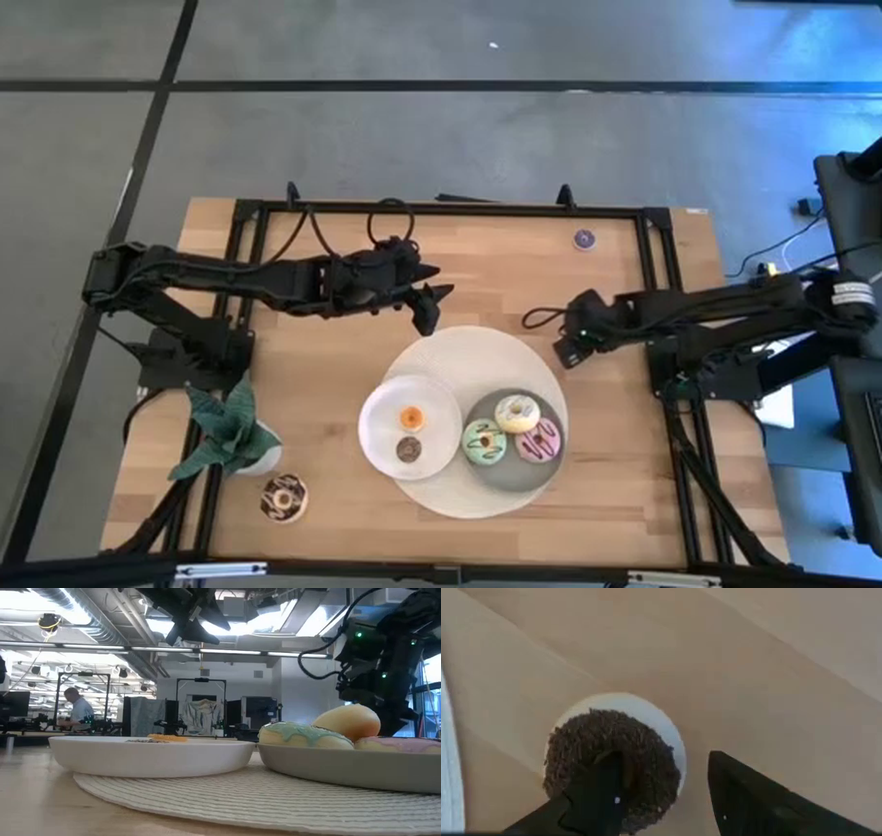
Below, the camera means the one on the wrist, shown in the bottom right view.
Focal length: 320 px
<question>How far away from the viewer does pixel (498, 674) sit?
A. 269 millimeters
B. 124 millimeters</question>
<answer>B</answer>
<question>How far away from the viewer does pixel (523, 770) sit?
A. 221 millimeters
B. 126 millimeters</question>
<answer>B</answer>
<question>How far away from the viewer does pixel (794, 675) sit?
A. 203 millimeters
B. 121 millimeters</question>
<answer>B</answer>
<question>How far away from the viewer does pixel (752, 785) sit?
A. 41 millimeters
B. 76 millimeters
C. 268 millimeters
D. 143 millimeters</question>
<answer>B</answer>
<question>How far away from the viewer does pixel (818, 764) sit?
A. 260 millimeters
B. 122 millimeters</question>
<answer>B</answer>
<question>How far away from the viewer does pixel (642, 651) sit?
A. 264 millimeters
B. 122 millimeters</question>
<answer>B</answer>
